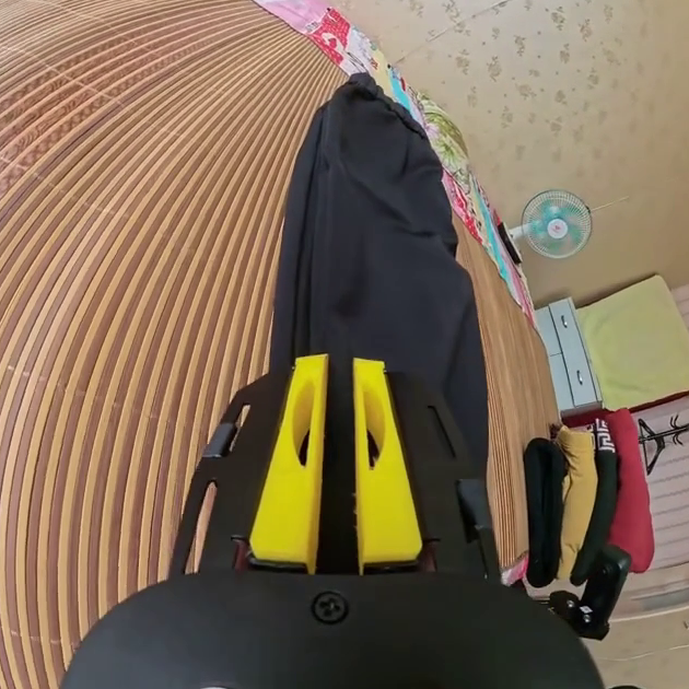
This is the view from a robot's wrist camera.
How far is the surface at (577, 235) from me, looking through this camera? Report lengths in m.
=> 1.352 m
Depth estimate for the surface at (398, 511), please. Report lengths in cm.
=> 6.7 cm
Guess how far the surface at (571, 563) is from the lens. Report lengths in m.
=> 0.478 m
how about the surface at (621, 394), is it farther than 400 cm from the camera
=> no
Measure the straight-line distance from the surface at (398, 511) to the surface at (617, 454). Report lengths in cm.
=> 80.7 cm
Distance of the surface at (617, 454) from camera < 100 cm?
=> yes
